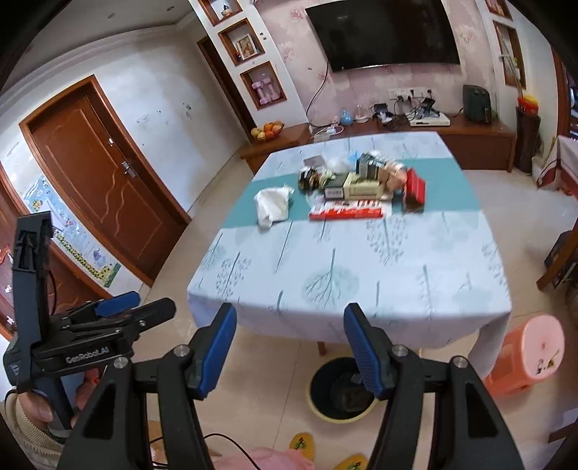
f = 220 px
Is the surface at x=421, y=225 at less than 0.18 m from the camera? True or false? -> false
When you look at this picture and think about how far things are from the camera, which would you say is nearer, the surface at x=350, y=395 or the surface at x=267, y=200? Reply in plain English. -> The nearer to the camera, of the surface at x=350, y=395 and the surface at x=267, y=200, is the surface at x=267, y=200.
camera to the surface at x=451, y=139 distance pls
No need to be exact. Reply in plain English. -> The distance from the camera to the surface at x=451, y=139 comes out to 1.12 m.
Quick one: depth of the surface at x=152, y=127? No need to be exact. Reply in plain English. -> The image puts the surface at x=152, y=127 at a depth of 1.79 m.
